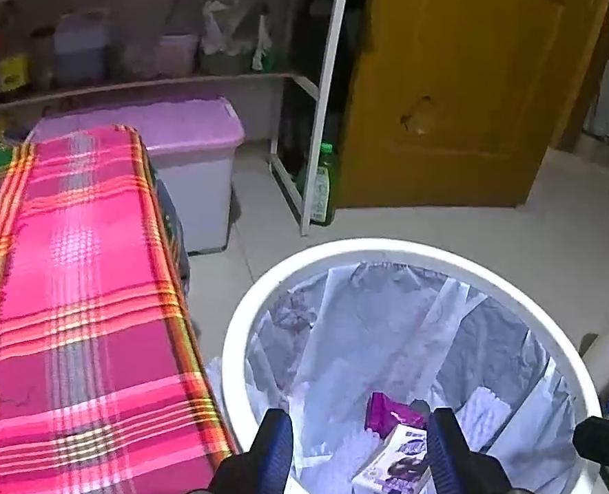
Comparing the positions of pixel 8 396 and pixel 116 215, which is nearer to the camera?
pixel 8 396

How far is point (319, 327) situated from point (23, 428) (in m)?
0.226

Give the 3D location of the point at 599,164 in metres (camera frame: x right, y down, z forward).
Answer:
(2.002, -0.655, 2.388)

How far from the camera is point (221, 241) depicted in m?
1.069

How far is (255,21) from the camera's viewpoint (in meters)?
1.053

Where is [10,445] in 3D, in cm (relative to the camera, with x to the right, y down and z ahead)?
(-13.0, 7.6, 13.4)

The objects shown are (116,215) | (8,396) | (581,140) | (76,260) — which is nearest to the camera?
(8,396)

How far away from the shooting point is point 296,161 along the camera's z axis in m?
1.285

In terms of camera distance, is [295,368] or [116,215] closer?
[116,215]

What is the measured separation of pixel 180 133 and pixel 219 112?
15.9cm

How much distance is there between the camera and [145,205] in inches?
11.50

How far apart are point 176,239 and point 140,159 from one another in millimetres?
186

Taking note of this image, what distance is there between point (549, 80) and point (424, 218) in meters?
0.677

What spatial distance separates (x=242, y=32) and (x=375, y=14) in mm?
356

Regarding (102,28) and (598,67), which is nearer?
(102,28)

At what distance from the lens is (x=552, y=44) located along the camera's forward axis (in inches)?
43.87

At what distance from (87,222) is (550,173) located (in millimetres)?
2266

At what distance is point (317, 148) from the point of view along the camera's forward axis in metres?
1.031

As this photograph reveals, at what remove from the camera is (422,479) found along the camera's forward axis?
0.822 ft

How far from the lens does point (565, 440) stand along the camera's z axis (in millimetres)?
219

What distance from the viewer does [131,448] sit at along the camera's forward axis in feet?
0.479

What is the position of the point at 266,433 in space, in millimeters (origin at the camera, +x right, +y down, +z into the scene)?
(-11, 48, 102)

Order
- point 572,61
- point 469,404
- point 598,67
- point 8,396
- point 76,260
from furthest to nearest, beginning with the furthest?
point 598,67, point 572,61, point 469,404, point 76,260, point 8,396
